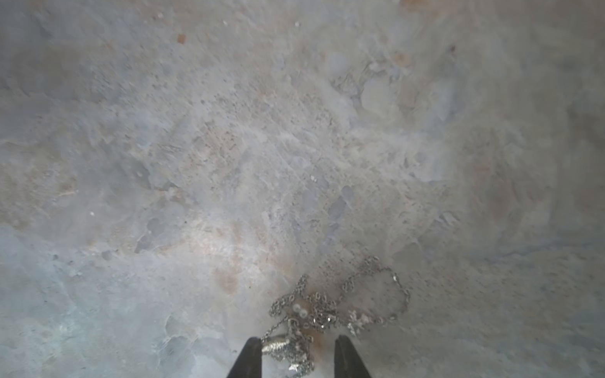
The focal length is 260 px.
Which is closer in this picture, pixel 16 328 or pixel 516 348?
pixel 516 348

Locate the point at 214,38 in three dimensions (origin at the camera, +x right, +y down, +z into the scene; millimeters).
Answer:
(-36, -57, 108)

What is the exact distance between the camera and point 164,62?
11.2 centimetres

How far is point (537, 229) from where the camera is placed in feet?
0.33

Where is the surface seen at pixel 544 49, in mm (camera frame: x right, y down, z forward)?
(85, -45, 95)

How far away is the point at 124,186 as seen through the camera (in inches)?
4.68

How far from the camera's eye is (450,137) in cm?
10.1

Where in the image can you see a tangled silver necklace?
(323, 313)

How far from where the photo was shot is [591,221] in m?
0.10

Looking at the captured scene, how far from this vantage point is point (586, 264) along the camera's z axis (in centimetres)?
9.9

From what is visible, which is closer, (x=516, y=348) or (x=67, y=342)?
(x=516, y=348)

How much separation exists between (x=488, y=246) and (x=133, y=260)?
155 millimetres

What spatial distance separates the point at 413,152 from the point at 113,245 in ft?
0.46

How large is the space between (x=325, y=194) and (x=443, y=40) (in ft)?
0.22

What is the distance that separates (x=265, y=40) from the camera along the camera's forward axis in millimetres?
106

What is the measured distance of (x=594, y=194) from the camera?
0.319ft
